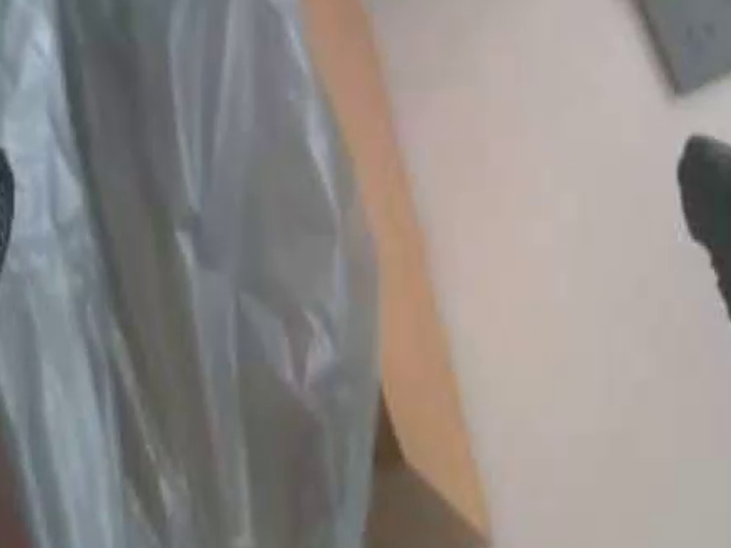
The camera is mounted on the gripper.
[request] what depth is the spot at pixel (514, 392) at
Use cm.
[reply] Roughly 45.3 centimetres
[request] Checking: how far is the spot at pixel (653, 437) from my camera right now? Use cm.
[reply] Roughly 42.5 centimetres
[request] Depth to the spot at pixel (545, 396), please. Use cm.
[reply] Roughly 44.7 centimetres
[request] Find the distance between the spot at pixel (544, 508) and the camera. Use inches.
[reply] Roughly 17.1 inches
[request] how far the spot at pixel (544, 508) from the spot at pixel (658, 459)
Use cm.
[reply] Roughly 5.9 centimetres
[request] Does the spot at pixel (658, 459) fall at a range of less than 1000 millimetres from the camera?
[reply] Yes
